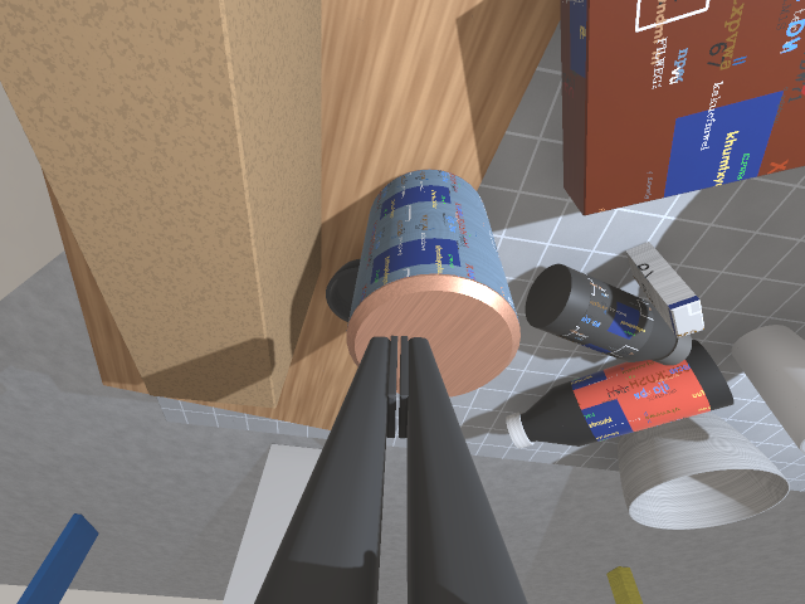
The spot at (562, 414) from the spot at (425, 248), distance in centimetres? About 23.1 centimetres
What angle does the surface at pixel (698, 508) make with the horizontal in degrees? About 81 degrees
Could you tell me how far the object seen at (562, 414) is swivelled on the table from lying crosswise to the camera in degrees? About 34 degrees
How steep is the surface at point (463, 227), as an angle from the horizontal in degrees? About 90 degrees
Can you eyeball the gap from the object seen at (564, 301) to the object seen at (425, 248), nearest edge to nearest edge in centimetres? About 5.4 centimetres
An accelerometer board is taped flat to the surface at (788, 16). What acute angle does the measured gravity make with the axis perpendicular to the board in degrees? About 0 degrees
